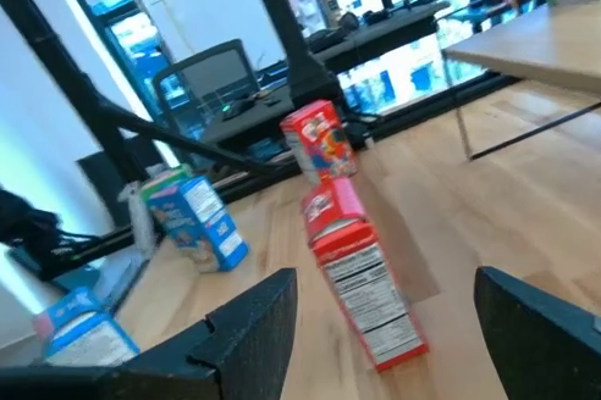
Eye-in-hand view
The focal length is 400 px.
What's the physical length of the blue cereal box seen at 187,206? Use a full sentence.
The physical length of the blue cereal box seen at 187,206 comes to roughly 5.0 inches.
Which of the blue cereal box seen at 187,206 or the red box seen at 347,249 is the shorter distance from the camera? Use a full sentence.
Between the blue cereal box seen at 187,206 and the red box seen at 347,249, the lens is nearest to the red box.
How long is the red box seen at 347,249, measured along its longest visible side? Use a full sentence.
The physical length of the red box seen at 347,249 comes to roughly 5.5 inches.
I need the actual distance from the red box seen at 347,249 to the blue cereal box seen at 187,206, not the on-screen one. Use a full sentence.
The distance from the red box seen at 347,249 to the blue cereal box seen at 187,206 is 12.0 inches.
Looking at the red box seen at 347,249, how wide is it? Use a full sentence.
Width-wise, the red box seen at 347,249 comes in at 1.5 inches.
